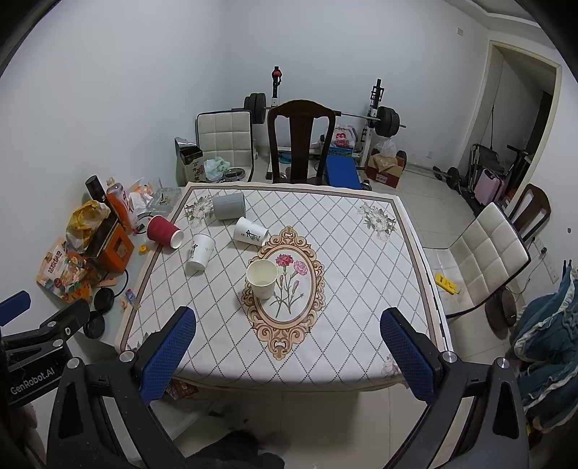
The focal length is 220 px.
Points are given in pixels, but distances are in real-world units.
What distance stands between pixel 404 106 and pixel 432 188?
106.4 cm

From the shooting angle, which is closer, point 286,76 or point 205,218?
point 205,218

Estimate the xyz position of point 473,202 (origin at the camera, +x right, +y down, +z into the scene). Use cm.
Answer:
(237.5, -54.2, 206.1)

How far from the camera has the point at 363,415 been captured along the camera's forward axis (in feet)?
2.796

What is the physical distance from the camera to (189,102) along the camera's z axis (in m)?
1.147

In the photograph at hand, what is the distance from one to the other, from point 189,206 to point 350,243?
588mm

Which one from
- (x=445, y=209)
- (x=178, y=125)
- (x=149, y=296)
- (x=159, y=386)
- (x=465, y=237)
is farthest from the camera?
(x=445, y=209)

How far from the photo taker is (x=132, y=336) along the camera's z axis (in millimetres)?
448

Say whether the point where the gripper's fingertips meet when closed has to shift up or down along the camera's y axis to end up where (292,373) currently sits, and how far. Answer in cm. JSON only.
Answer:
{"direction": "down", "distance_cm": 24.5}

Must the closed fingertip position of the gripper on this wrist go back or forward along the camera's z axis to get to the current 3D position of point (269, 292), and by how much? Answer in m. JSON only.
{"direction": "forward", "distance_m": 0.388}

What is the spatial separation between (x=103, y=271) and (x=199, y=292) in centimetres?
38.9

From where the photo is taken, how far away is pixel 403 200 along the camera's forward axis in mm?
2057

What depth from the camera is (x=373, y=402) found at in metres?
0.894

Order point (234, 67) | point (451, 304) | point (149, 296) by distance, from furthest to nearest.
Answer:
point (234, 67) → point (451, 304) → point (149, 296)

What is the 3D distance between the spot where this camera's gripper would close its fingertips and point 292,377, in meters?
0.388

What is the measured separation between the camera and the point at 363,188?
193.6 centimetres

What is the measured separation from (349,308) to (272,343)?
8.34 inches

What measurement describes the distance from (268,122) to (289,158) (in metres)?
1.196

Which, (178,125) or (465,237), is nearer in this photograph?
(465,237)

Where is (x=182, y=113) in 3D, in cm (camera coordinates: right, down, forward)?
(-65.0, -82.2, 109.7)

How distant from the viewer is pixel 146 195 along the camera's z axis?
2.495 feet

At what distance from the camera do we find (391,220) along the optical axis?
76.2cm

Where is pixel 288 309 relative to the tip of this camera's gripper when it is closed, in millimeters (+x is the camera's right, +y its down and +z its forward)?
(2, 122, 405)

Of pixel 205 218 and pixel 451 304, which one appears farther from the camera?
pixel 451 304

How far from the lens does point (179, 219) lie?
0.727 m

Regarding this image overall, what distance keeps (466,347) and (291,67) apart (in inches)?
108.33

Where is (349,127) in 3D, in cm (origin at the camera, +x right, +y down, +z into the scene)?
(66.8, -127.8, 210.7)
